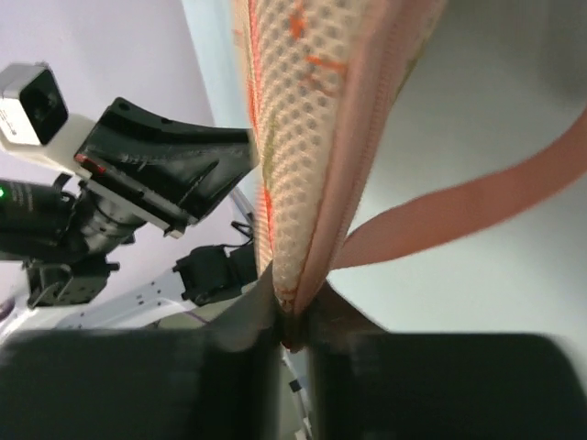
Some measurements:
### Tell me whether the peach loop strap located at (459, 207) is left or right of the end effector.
I'm going with right.

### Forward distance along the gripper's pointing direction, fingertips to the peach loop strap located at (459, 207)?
About 2.8 centimeters, forward only.

